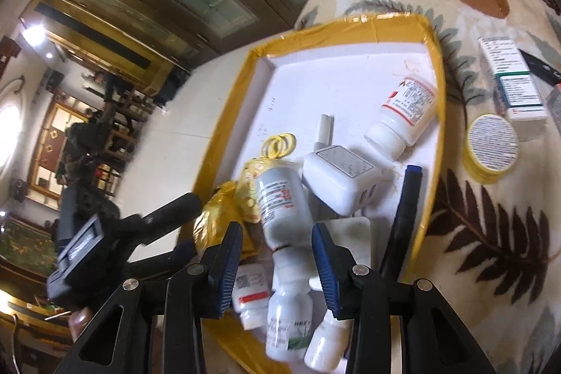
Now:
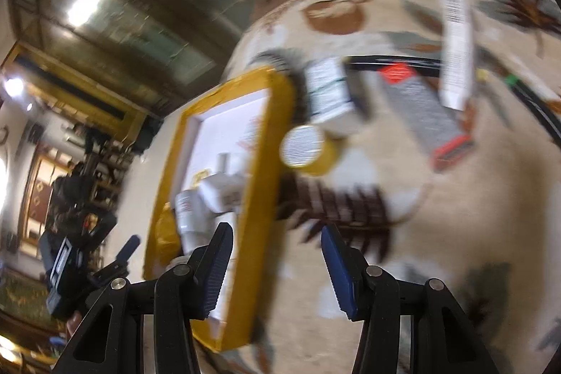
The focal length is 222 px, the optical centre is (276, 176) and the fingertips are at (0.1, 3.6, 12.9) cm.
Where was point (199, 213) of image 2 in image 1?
[304, 208]
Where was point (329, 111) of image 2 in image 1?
[526, 109]
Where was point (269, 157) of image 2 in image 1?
[442, 145]
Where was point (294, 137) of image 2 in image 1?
[484, 129]
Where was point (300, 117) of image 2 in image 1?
[457, 96]
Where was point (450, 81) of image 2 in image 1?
out of view
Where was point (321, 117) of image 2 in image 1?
[519, 113]
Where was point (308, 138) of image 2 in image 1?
[504, 135]
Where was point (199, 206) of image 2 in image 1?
[304, 198]
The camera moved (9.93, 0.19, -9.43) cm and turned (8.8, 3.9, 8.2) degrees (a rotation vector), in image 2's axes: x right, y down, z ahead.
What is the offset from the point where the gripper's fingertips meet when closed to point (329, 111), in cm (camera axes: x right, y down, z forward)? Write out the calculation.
Match in image 1: (526, 109)
Lens distortion: too large to triangulate
Depth by eye: about 17.4 cm
Right of the camera: about 4.4 cm
Down from the camera: about -5.4 cm
From the fingertips = (right, down, depth) - fingertips = (4.4, -5.4, 17.4) - (0.1, 3.6, 12.9) = (4.3, -9.0, 4.5) cm
Between the fingers? no
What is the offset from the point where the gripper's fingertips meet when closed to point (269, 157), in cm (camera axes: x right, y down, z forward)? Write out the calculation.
Match in image 1: (442, 145)
Lens distortion: too large to triangulate
Depth by eye: about 21.0 cm
Right of the camera = (x - centre x) * depth / focal length = (269 - 276) * 21.0 / 222 = -0.7 cm
Down from the camera = (y - centre y) * depth / focal length = (157 - 176) * 21.0 / 222 = -1.8 cm
From the fingertips = (right, down, depth) - fingertips = (-0.7, -1.8, 21.0) - (0.1, 3.6, 12.9) = (-0.8, -5.4, 8.1) cm
Between the fingers? no
